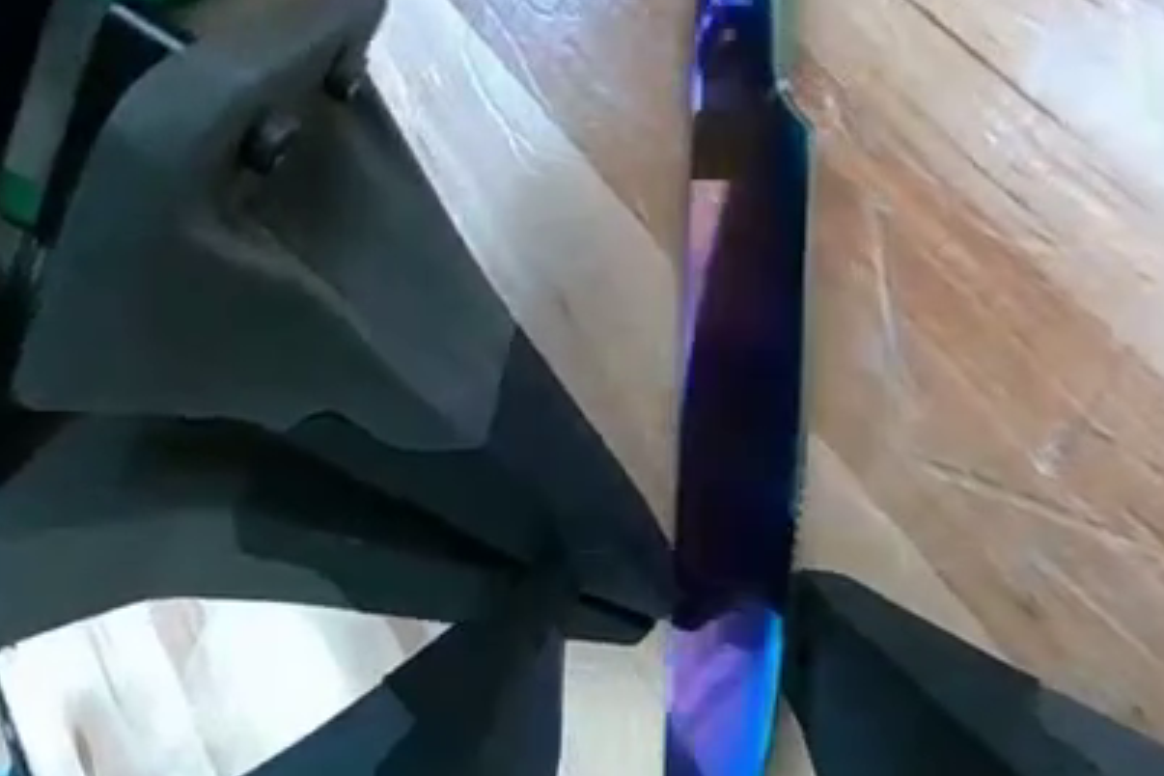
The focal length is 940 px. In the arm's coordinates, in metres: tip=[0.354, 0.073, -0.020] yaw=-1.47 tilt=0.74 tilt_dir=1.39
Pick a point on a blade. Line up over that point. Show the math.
Blade: at (734, 421)
Spot straight below the gripper: (693, 606)
Error right in the image ≈ 0.011 m
Error up in the image ≈ 0.024 m
Image right, in the arm's axes = (cos(yaw), sin(yaw)) = (cos(-1.47), sin(-1.47)) = (0.101, -0.995)
Image up, in the arm's axes = (-sin(yaw), cos(yaw)) = (0.995, 0.101)
Move = error right × image right + error up × image up = 0.011 × (0.101, -0.995) + 0.024 × (0.995, 0.101) = (0.025, -0.009) m
Target = tip + move = (0.354, 0.073) + (0.025, -0.009) = (0.379, 0.064) m
Distance to move = √(0.025² + (-0.009)²) = 0.027 m
Lined up already (within 0.02 m)? 0.027 ≥ 0.02, so no
